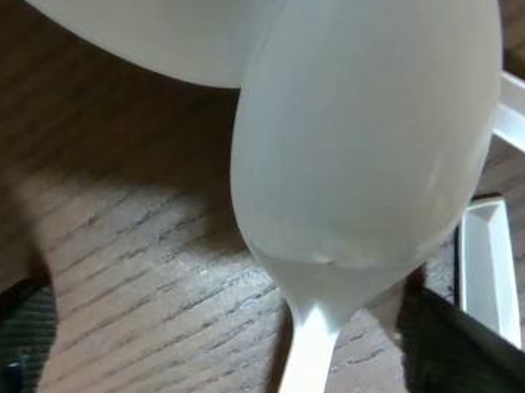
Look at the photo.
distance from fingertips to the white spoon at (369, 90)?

Approximately 2.2 inches.

